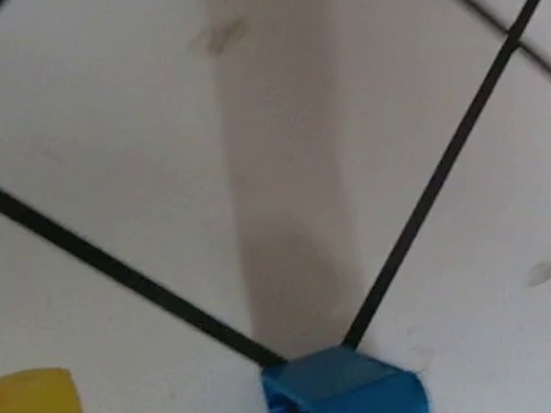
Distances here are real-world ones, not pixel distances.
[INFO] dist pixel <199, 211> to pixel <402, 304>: 5.2 centimeters
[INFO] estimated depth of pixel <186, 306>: 14.6 centimeters
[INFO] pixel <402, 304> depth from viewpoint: 16.1 centimeters
